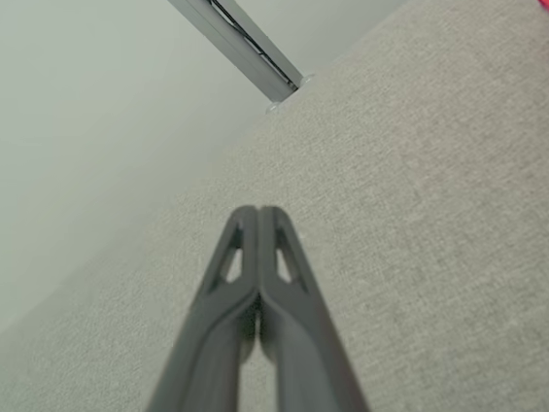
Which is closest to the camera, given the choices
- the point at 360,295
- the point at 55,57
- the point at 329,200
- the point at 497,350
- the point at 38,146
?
the point at 497,350

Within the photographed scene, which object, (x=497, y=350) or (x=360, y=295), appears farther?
(x=360, y=295)

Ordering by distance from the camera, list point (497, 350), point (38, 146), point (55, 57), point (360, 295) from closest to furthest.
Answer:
point (497, 350)
point (360, 295)
point (55, 57)
point (38, 146)

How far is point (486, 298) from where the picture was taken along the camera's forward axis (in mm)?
180

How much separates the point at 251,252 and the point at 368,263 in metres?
0.150

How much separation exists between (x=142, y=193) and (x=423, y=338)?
2.381ft

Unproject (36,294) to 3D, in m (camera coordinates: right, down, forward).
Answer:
(-0.513, 0.190, 1.016)

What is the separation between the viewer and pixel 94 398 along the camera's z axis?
1.074ft

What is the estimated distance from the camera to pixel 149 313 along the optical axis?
0.347 metres

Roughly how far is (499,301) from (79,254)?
897mm

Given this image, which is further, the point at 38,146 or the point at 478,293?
the point at 38,146

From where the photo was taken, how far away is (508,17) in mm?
271

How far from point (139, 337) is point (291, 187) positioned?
15.0 cm

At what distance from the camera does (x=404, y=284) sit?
20.7 cm

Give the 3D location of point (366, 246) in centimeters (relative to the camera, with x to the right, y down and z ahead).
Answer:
(4.5, 1.9, 23.5)

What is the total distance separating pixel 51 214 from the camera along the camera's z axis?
34.25 inches

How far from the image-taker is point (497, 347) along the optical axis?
16.8 centimetres

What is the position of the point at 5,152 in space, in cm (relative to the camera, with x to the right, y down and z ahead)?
(-45.0, -9.1, 78.1)

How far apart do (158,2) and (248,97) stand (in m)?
0.187

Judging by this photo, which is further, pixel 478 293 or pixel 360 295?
pixel 360 295

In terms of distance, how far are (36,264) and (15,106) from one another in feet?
1.199

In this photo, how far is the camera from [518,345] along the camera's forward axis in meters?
0.164

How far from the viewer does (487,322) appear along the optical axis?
0.175 meters
